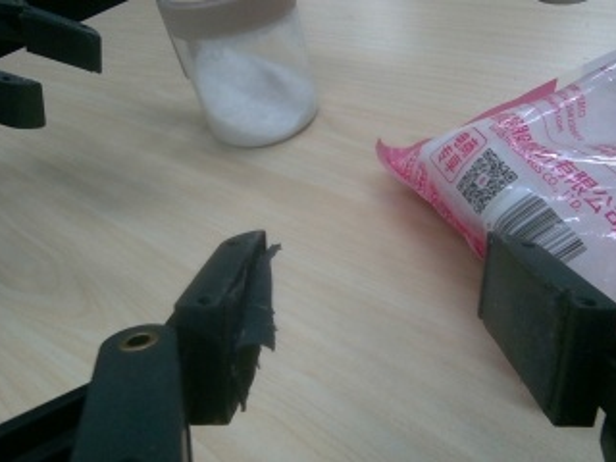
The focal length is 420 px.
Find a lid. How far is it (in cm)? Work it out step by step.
Location: (187, 24)
Opposite edges: (164, 20), (276, 20)
Span in pixels = 276 - 164 = 112 px
Real span ≈ 6.2 cm
Depth = focal length · real span / span in pixels = 420 · 6.2 / 112 = 23.2 cm
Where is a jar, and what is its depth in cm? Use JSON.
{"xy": [239, 43], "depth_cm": 23.1}
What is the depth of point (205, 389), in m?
0.067
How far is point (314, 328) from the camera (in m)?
0.183
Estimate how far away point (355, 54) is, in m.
0.359
